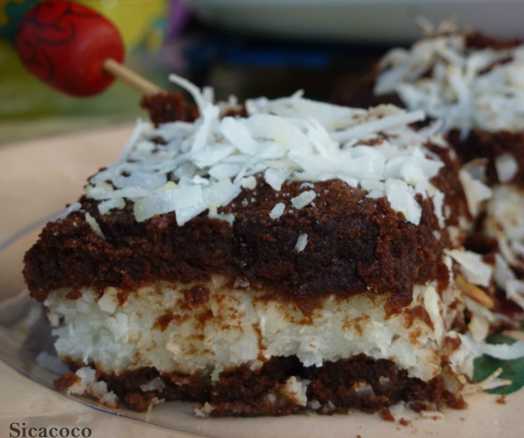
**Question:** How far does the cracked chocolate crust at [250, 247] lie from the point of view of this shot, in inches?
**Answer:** 4.5

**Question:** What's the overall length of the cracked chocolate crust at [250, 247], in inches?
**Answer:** 2.3

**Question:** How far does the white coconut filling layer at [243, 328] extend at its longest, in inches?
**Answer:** 2.2

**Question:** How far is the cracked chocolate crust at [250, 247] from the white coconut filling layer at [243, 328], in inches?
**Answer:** 0.5

